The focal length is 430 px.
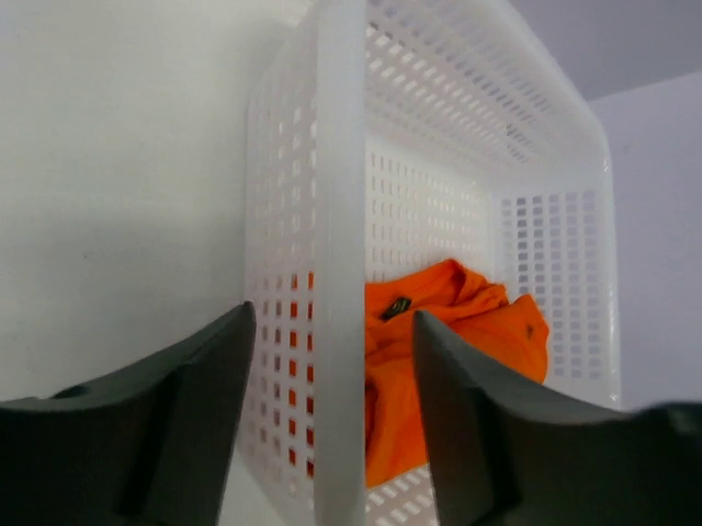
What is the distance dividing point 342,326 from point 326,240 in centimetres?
2.4

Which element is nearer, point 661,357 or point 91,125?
point 91,125

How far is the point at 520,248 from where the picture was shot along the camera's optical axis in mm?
403

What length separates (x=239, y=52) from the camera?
21.3 cm

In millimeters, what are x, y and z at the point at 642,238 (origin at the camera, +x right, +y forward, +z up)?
(315, 457, 30)

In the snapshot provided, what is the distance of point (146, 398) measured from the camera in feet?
0.24

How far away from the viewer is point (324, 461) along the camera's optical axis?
0.378 feet

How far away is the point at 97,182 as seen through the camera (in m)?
0.16

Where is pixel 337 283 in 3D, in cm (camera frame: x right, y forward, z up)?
(-0.3, 12.0, -0.5)

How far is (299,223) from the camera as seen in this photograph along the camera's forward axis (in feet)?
0.48

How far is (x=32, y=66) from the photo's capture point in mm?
150

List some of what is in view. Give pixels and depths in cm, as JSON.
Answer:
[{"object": "orange t-shirt", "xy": [397, 401], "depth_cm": 19.4}]

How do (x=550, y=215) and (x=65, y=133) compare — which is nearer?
(x=65, y=133)

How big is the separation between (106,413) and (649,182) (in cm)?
53.7

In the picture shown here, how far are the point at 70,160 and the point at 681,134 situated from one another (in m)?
0.53

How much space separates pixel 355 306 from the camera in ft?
0.41

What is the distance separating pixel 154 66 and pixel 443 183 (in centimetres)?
23.7

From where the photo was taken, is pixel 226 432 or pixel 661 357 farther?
pixel 661 357
